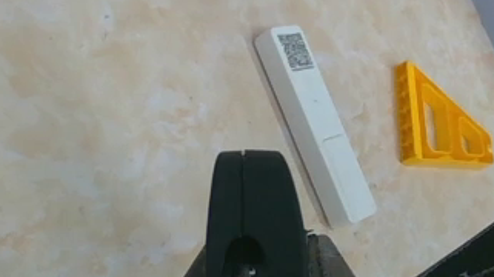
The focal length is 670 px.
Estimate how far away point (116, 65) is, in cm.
39.6
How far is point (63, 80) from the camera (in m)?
0.369
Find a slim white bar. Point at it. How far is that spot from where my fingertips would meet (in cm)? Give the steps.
Where the fingertips would meet: at (272, 251), depth ≈ 14.9 cm
Slim white bar: at (316, 122), depth ≈ 47.0 cm
Ahead = object depth - fingertip depth = 47.0 - 14.9 = 32.1 cm
Right of the fingertips ≈ 3.1 cm
Down from the fingertips ≈ -4.9 cm
Distance = √(ahead² + right² + down²) = √(32.1² + 3.1² + (-4.9)²) = 32.6 cm
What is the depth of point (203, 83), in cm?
43.9
